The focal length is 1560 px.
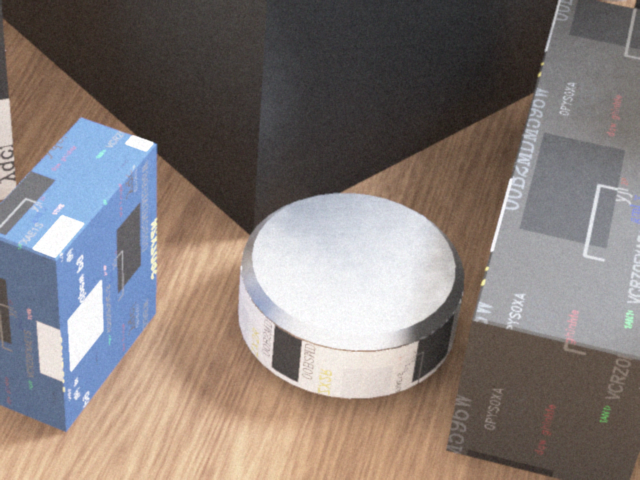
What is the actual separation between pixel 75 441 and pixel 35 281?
7.4 cm

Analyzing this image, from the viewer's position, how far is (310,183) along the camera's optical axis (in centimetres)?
65.0

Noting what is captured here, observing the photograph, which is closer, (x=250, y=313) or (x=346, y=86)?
(x=250, y=313)

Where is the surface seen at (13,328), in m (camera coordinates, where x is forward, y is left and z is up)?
(0.536, 0.105, -0.030)

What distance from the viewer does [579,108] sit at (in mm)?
610

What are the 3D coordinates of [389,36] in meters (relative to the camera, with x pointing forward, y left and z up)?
(0.628, -0.028, 0.082)

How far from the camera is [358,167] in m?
0.668

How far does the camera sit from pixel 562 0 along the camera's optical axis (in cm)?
66.4

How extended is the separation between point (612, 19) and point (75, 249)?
26.7 cm

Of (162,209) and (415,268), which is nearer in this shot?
(415,268)

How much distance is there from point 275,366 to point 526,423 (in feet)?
0.318

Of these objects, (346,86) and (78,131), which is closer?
(78,131)

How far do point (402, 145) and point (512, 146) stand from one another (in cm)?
5.4

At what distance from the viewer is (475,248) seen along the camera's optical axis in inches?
25.59

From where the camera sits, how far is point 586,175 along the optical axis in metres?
0.580

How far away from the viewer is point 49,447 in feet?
1.827

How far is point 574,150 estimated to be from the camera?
59.0 cm
